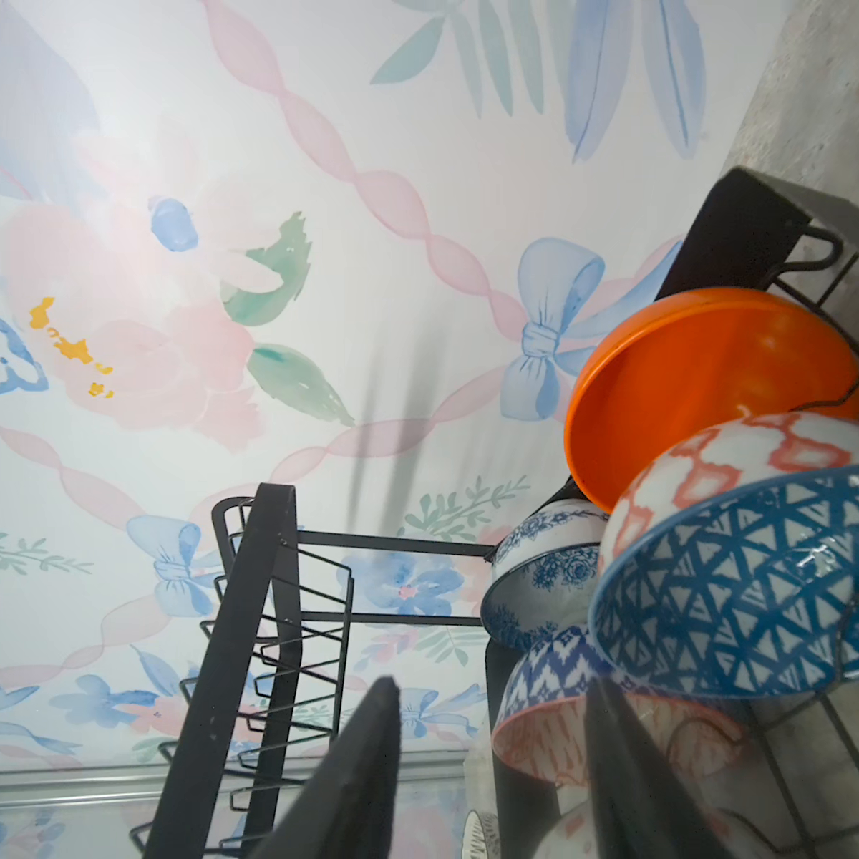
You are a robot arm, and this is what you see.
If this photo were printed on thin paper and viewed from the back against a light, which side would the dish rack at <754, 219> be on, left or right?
left

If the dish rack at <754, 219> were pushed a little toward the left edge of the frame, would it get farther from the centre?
no

